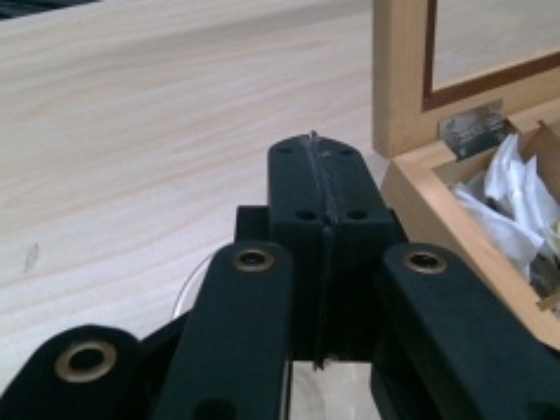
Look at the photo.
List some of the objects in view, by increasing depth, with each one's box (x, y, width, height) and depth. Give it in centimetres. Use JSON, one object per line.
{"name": "white paper packet", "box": [454, 186, 89, 92], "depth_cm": 20.1}
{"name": "white paper packet", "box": [484, 134, 36, 81], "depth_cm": 21.9}

